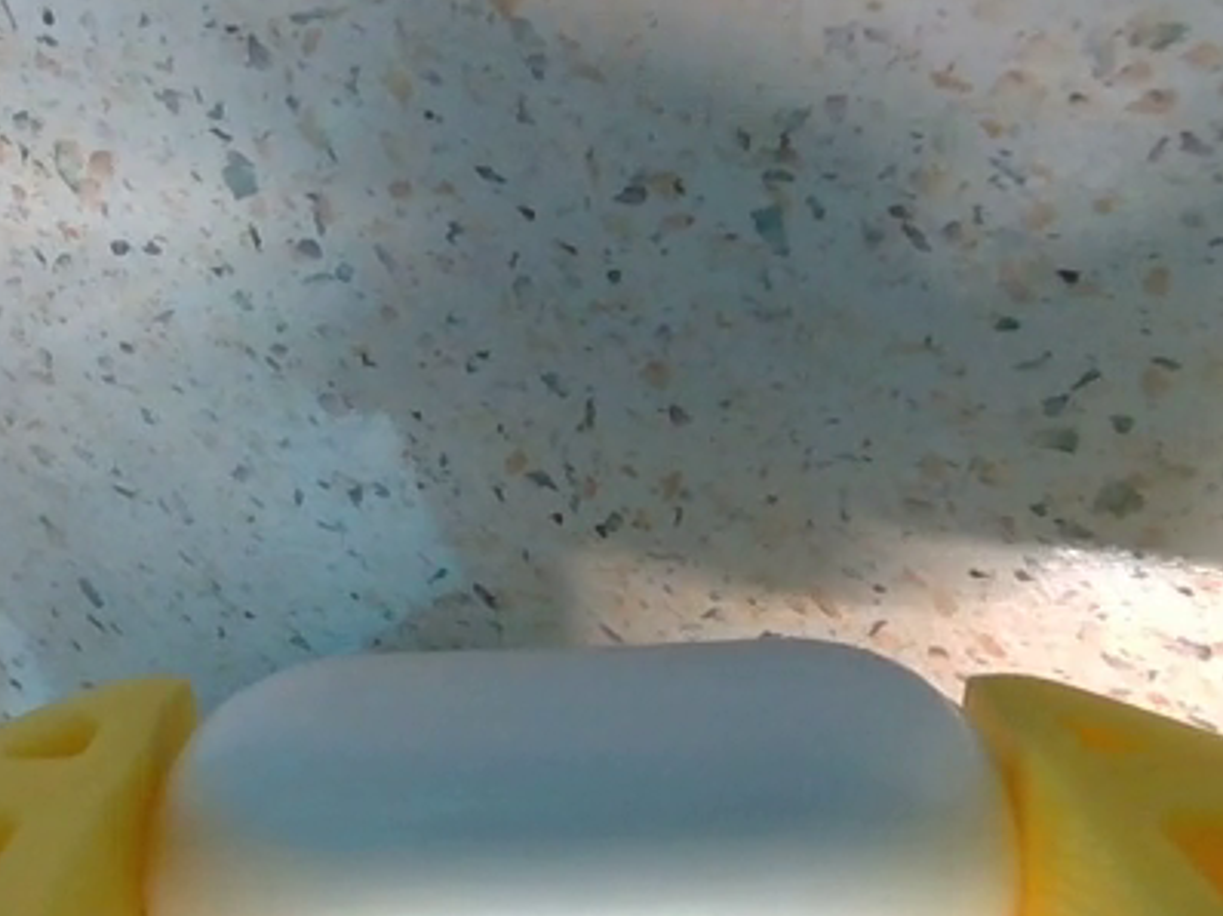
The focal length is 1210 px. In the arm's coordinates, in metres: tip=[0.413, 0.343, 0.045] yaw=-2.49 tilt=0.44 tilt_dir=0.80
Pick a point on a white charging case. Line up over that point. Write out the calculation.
White charging case: pixel (576, 776)
Spot straight below the gripper: (711, 514)
Offset right in the image ~ 0.007 m, after correcting for the viewing angle (in raw pixels, the point is left of the landing spot)
Offset up in the image ~ 0.015 m, after correcting for the viewing angle (in raw pixels, the point is below the landing spot)
Image right, in the arm's axes = (cos(yaw), sin(yaw)) = (cos(-2.49), sin(-2.49)) = (-0.795, -0.606)
Image up, in the arm's axes = (-sin(yaw), cos(yaw)) = (0.606, -0.795)
Move = offset right * image right + offset up * image up = 0.007 * (-0.795, -0.606) + 0.015 * (0.606, -0.795) = (0.004, -0.016) m
Target = tip + move = (0.413, 0.343) + (0.004, -0.016) = (0.417, 0.327) m
Length of the move = sqrt(0.004**2 + (-0.016)**2) = 0.016 m
Already lined up (within 0.02 m)? 0.016 < 0.02, so yes
